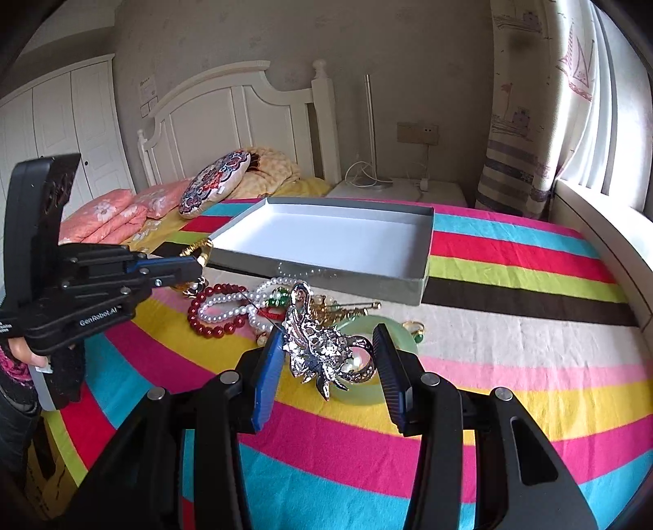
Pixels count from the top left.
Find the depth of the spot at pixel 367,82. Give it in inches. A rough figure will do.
Close to 30 in.

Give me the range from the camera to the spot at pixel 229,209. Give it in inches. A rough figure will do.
It's about 20 in away.

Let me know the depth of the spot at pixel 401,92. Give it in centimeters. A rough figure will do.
The depth is 80 cm.

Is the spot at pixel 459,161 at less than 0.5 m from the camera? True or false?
False

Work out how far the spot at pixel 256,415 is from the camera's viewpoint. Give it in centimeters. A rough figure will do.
6 cm.

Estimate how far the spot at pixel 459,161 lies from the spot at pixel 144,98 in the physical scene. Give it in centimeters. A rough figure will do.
I get 211 cm.

